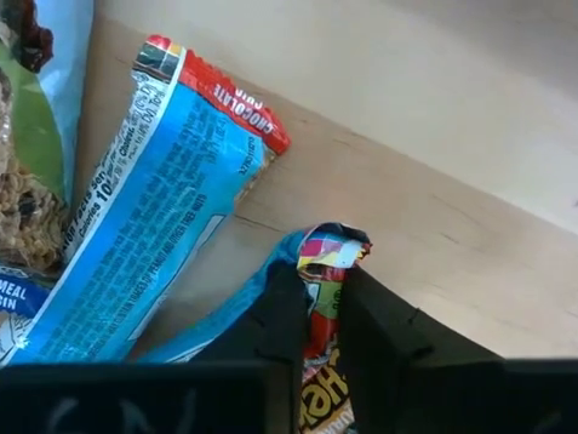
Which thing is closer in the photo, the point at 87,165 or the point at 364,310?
the point at 364,310

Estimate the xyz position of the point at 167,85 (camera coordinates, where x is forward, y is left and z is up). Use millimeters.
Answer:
(87, 27, 29)

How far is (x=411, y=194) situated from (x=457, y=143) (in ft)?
0.059

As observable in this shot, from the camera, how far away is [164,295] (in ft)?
0.349

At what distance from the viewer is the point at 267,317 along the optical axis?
0.073 meters

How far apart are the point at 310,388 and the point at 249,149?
62 millimetres

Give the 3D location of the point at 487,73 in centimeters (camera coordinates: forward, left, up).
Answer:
(9.9, -5.0, 3.6)

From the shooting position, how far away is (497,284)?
120 mm

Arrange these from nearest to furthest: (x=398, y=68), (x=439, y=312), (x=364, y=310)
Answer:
(x=364, y=310), (x=398, y=68), (x=439, y=312)

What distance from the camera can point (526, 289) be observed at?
120mm

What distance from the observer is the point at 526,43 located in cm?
9.6

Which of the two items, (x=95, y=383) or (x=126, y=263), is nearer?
(x=95, y=383)

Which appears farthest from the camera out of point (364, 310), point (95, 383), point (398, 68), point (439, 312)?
point (439, 312)

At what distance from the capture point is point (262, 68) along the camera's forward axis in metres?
0.101

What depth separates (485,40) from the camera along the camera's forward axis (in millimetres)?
97

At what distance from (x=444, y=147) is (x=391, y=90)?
21 millimetres

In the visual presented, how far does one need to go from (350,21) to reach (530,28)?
1.72 inches

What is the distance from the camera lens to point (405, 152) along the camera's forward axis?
10.7cm

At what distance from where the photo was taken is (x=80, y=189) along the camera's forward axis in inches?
4.41

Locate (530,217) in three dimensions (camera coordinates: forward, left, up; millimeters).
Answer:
(112, -69, 0)

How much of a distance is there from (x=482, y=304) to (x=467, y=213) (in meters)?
0.032

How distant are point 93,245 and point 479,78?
105mm

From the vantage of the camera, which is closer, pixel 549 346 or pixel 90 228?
pixel 90 228
